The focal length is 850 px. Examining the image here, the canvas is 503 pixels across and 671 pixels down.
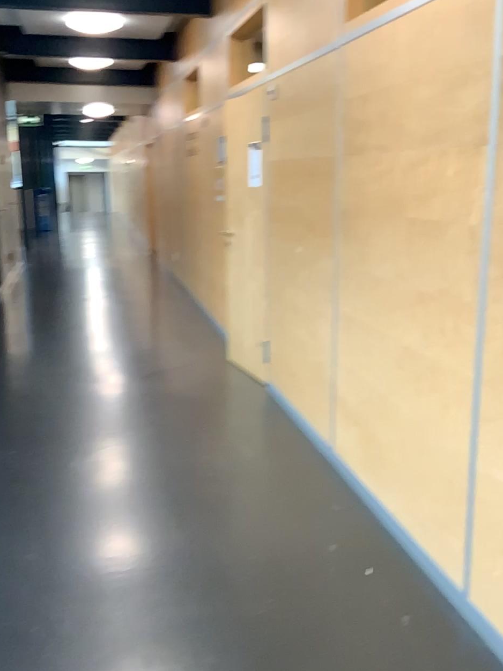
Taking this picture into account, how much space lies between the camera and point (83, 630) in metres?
2.79

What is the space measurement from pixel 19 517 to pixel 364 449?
5.03ft

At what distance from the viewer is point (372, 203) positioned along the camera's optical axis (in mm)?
3568

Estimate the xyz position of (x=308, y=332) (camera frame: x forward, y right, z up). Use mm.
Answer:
(4440, 298, 16)

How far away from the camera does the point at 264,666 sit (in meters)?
2.58

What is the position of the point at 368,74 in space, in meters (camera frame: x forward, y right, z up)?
(3.72, 0.51, 1.12)

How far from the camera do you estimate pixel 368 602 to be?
298 centimetres

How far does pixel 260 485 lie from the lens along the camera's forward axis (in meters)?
4.07

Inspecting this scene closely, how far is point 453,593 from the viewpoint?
2.92 m

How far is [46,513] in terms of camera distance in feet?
12.3

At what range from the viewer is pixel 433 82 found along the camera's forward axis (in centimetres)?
304

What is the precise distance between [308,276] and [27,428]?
6.22 feet

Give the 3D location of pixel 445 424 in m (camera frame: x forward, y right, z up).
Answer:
(2.89, 0.66, -0.30)

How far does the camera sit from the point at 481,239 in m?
2.54
